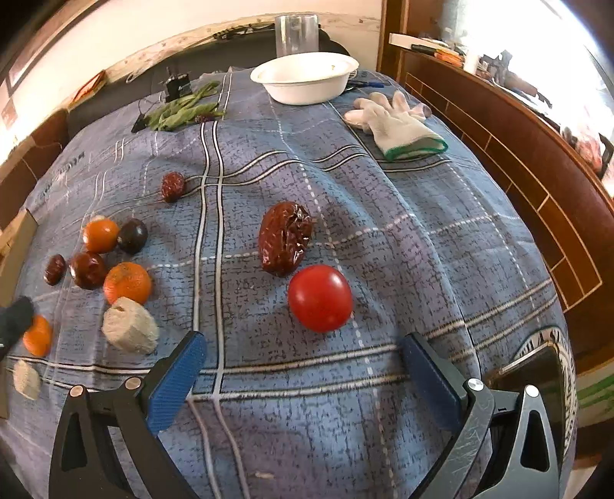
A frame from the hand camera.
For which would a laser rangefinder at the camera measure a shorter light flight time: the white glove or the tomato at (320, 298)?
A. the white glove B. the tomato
B.

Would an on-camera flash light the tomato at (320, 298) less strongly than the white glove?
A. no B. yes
A.

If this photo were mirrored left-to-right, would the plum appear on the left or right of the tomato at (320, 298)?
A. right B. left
A.

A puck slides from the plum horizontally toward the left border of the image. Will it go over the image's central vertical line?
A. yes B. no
B.

